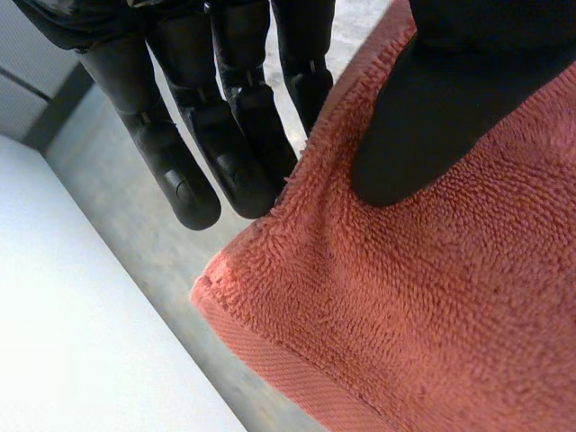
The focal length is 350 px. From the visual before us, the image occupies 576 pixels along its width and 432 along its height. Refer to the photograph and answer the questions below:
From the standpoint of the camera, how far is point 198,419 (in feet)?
1.642

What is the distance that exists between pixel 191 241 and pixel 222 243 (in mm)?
85

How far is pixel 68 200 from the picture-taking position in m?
0.944

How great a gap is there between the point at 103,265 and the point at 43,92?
29.57 inches

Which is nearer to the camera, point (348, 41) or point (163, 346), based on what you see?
point (163, 346)

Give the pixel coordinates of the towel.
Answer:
(433, 315)

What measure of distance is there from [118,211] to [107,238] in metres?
0.072

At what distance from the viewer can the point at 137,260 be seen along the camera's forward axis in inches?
30.78

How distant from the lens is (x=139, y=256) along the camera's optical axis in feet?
2.571

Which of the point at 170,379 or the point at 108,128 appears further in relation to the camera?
the point at 108,128

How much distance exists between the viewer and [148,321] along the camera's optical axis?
63.9cm

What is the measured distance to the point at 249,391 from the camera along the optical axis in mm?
556

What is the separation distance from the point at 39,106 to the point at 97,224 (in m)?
0.550

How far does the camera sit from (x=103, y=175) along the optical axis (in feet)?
3.177

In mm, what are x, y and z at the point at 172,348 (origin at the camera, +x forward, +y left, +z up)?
(610, 202, -225)

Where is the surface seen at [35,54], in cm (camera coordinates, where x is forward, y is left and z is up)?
(106.7, 77.2, 50.2)

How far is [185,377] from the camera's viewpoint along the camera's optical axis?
562mm

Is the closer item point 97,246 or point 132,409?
point 132,409
